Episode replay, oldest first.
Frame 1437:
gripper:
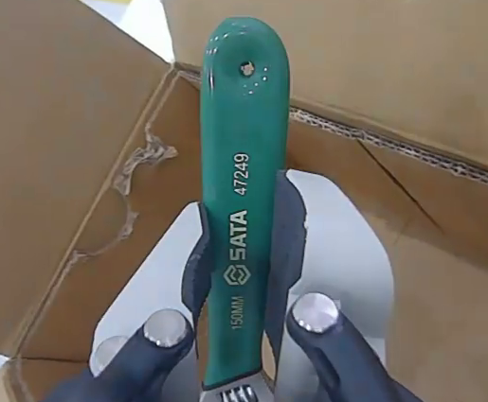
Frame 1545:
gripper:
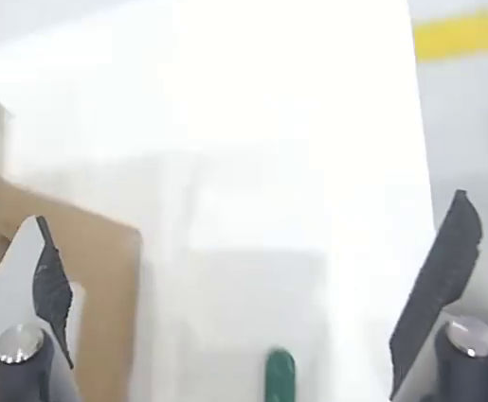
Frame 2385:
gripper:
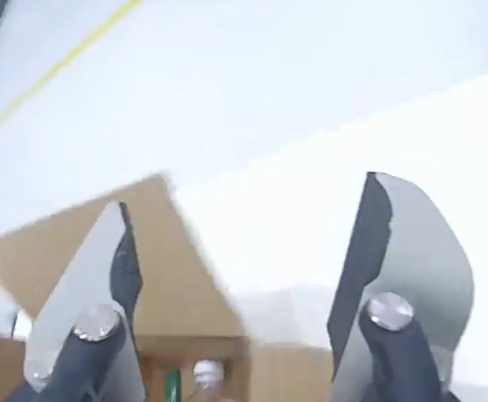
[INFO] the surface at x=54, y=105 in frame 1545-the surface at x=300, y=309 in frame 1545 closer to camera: surface at x=300, y=309 in frame 1545
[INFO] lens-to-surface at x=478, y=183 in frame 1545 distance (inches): 34.9
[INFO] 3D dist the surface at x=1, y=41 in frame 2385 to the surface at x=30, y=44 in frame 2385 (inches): 36.4
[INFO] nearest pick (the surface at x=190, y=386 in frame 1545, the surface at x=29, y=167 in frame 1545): surface at x=190, y=386 in frame 1545
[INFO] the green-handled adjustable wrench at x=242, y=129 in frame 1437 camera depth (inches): 4.6
